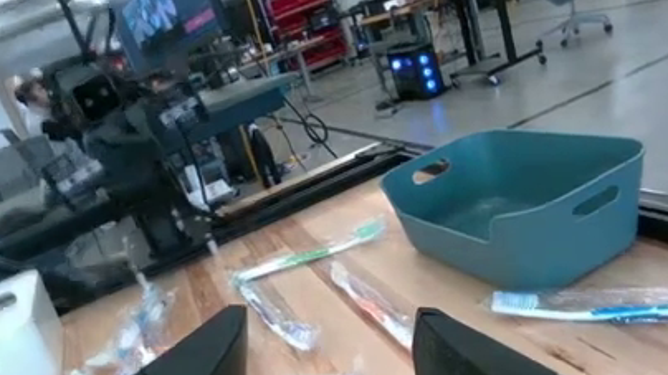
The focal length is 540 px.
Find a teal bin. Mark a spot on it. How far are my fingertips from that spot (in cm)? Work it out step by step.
Where the fingertips would meet: pixel (333, 329), depth ≈ 10.9 cm
Teal bin: pixel (521, 235), depth ≈ 36.9 cm
Ahead = object depth − fingertip depth = 36.9 − 10.9 = 26.0 cm
Right of the fingertips ≈ 15.6 cm
Down from the fingertips ≈ -2.0 cm
Total distance = √(ahead² + right² + down²) = √(26.0² + 15.6² + (-2.0)²) = 30.4 cm
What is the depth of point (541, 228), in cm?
36.3
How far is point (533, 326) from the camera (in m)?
0.380
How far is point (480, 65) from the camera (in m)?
4.834
